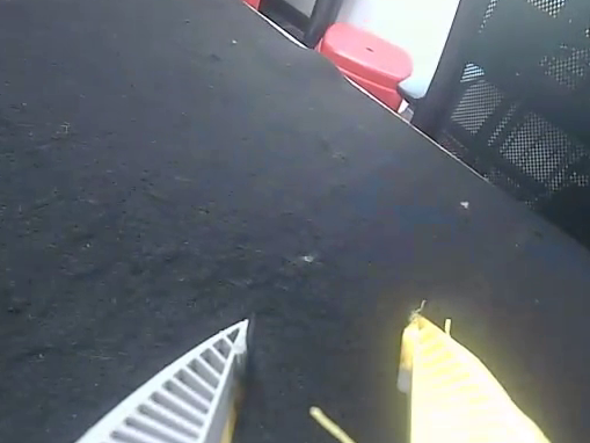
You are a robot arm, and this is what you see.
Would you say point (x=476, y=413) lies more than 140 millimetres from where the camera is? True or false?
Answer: False
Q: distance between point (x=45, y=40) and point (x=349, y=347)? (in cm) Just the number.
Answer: 28
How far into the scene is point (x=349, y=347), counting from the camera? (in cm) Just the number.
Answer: 26
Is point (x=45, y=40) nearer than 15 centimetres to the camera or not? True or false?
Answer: False
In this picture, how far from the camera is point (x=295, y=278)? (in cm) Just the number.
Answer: 28
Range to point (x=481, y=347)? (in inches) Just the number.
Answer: 11
